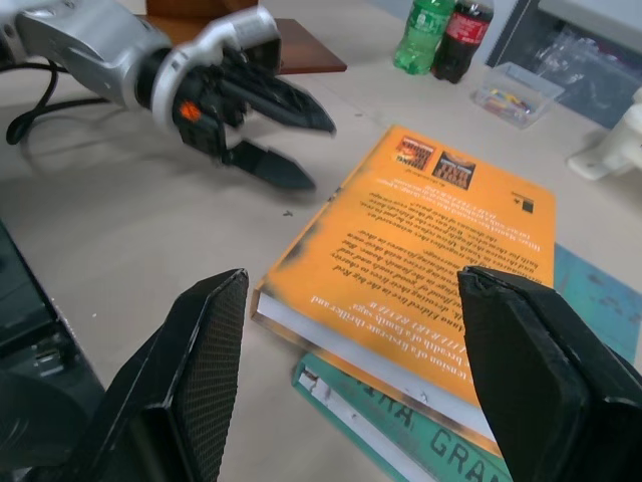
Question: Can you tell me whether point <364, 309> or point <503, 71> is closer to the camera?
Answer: Point <364, 309> is closest.

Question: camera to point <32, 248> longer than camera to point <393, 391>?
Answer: yes

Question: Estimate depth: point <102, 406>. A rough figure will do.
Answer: It's roughly 60 mm from the lens.

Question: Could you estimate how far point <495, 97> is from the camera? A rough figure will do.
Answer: 580 mm.

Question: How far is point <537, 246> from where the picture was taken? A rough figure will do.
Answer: 290 mm.

